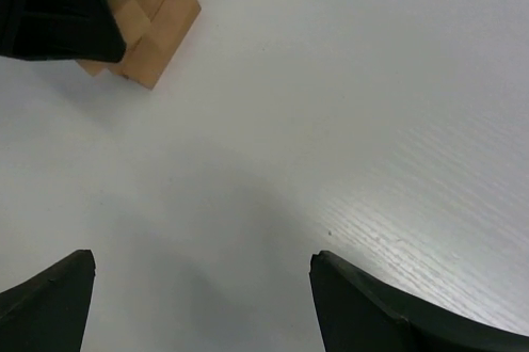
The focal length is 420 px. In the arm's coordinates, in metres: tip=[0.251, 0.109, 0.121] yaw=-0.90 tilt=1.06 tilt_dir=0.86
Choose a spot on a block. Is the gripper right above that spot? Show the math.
Block: pixel (145, 63)
Going straight down, the gripper lands at: (269, 265)
Offset right in the picture ≈ -0.086 m
Offset up in the picture ≈ 0.150 m
Picture right, in the arm's axes = (cos(yaw), sin(yaw)) = (cos(-0.90), sin(-0.90)) = (0.622, -0.783)
Picture up, in the arm's axes = (-sin(yaw), cos(yaw)) = (0.783, 0.622)
Move = offset right × picture right + offset up × picture up = -0.086 × (0.622, -0.783) + 0.150 × (0.783, 0.622) = (0.064, 0.161) m
New position = tip + move = (0.251, 0.109) + (0.064, 0.161) = (0.315, 0.270) m
Length of the move = √(0.064² + 0.161²) = 0.173 m
Lined up (within 0.02 m)? 0.173 ≥ 0.02, so no
